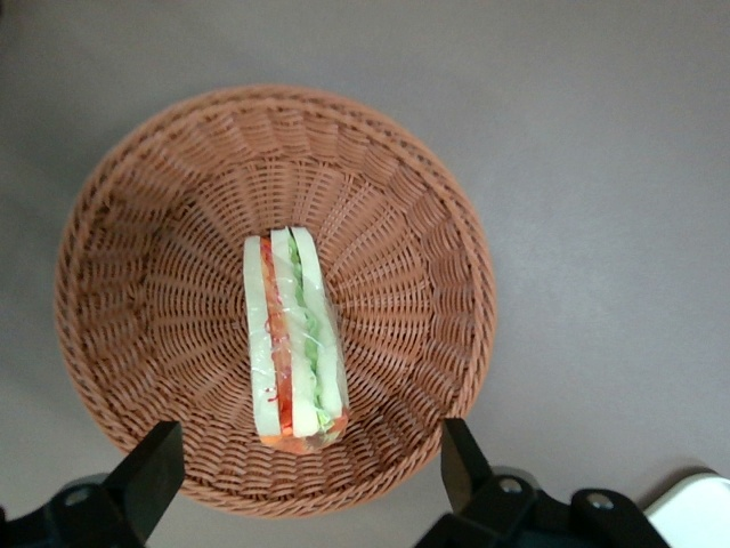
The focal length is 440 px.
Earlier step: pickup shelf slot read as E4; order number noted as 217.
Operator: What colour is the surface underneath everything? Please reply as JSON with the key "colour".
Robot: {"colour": "grey"}
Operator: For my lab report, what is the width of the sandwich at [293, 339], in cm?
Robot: 5.0
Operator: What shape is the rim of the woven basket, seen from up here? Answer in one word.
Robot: Round
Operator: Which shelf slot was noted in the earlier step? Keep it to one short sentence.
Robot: The shelf slot was E4.
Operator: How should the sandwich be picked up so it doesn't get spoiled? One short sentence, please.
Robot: Grip it gently so the soft bread and filling aren't squashed.
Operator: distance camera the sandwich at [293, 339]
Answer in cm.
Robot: 25.0
